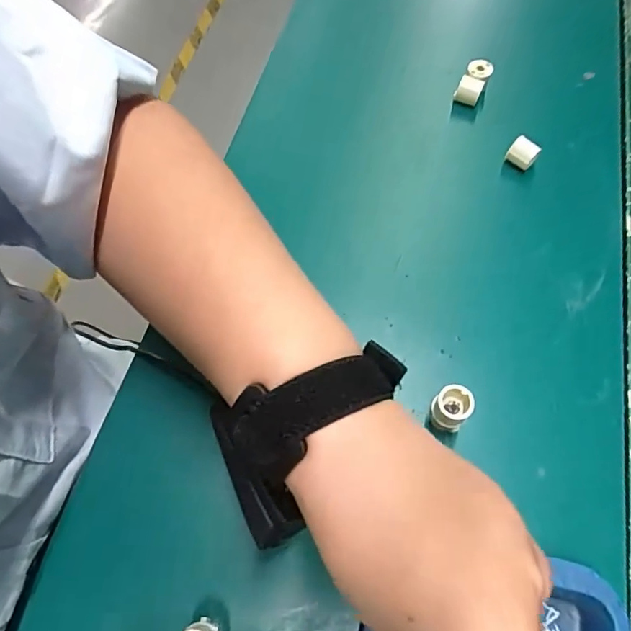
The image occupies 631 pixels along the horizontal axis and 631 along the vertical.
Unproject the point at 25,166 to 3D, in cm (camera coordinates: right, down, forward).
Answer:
(-10.9, -5.6, 17.9)

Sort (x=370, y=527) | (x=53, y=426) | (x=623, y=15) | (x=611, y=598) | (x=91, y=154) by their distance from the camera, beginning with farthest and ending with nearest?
(x=623, y=15) → (x=53, y=426) → (x=611, y=598) → (x=91, y=154) → (x=370, y=527)

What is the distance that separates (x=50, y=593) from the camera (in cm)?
26.2

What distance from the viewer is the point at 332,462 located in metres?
0.175

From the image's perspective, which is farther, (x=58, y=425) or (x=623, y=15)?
(x=623, y=15)

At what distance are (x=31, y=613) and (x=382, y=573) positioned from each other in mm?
207

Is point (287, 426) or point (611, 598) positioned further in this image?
point (611, 598)

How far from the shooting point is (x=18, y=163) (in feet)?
0.578

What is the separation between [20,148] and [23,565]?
0.200m

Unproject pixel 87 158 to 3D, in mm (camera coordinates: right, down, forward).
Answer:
(-93, -64, 194)

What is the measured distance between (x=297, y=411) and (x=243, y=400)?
0.081ft

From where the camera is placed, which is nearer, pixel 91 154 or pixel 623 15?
pixel 91 154

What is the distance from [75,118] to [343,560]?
201mm

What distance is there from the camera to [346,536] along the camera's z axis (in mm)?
174

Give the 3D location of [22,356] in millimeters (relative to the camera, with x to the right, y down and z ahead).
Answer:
(-147, 21, 239)

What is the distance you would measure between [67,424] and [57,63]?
0.196m

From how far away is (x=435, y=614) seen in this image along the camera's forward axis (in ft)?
0.543

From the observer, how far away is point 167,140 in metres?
0.229

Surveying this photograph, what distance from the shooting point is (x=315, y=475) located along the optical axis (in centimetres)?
17.5

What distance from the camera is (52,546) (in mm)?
269

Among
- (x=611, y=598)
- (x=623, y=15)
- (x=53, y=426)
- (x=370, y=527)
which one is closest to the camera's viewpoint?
(x=370, y=527)

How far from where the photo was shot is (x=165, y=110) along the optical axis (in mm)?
242

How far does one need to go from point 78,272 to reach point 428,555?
8.31 inches
